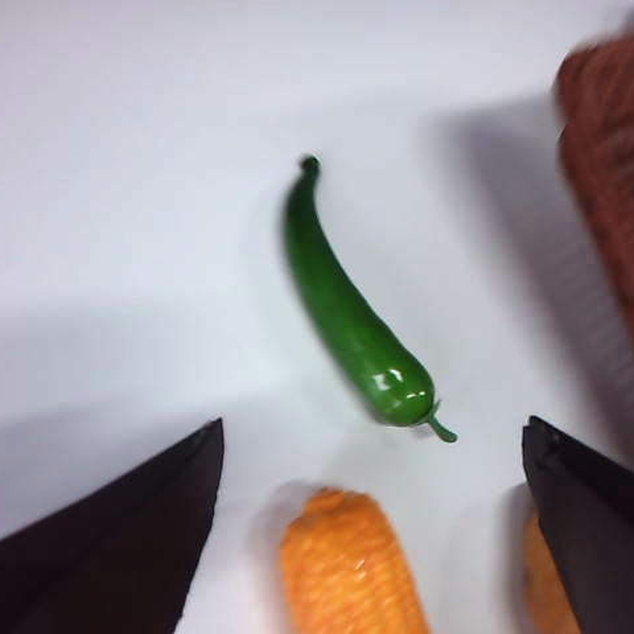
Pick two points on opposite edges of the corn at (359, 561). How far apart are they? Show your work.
Physical size ~ 4.7 cm
Opposite edges: (281, 561), (404, 561)
Size in the image = 404 - 281 = 123 px
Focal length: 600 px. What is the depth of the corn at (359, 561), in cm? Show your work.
Distance = focal length * physical size / size in the image = 600 * 4.7 / 123 = 22.9 cm
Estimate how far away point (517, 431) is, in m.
0.340
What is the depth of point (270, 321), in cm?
30.7
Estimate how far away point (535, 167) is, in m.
0.436
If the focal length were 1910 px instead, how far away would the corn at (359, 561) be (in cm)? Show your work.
Distance = focal length * physical size / size in the image = 1910 * 4.7 / 123 = 73.0 cm
